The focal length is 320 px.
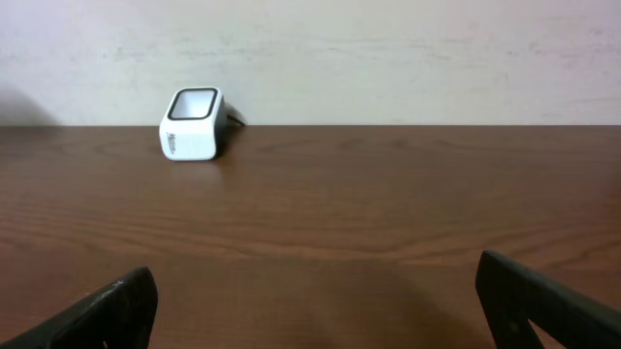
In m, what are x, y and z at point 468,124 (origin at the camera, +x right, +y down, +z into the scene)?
(0.300, -0.091, 0.587)

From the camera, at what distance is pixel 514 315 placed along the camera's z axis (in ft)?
0.254

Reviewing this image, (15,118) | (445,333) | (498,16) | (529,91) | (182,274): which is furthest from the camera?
(15,118)

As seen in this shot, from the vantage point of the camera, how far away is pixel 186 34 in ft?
1.792

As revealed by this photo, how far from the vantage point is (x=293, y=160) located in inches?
19.59

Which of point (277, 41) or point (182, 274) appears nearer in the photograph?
point (182, 274)

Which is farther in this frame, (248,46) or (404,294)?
(248,46)

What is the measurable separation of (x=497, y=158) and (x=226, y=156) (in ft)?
1.396

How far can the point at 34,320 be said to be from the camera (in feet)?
0.890

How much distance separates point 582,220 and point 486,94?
0.279 metres

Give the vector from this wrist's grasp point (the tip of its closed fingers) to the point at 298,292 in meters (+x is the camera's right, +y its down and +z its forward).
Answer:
(-0.008, 0.074, 0.192)

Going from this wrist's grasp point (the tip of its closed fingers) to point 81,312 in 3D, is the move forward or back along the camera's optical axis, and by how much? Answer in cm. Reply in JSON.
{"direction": "back", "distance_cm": 2.8}

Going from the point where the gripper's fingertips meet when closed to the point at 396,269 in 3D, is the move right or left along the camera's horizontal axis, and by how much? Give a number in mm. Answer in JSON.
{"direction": "right", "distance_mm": 86}

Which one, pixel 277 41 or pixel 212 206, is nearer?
pixel 212 206

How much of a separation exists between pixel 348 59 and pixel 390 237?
0.335 meters

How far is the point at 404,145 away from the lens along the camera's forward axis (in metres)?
0.527

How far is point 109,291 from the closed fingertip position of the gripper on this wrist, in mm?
52

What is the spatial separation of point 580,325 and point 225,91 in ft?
1.981

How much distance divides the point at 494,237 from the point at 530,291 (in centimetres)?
30.7

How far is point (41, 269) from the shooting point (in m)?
0.320

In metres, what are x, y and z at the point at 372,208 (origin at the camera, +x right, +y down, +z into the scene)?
(0.079, 0.044, 0.386)

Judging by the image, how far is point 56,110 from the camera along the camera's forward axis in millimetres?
650

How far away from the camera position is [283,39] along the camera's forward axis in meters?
0.536

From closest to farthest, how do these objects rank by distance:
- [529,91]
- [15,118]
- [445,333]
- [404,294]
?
[445,333] → [404,294] → [529,91] → [15,118]

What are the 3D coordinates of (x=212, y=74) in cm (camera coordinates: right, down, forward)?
(-17.5, -18.3, 57.9)

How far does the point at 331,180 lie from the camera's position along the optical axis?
1.456 ft
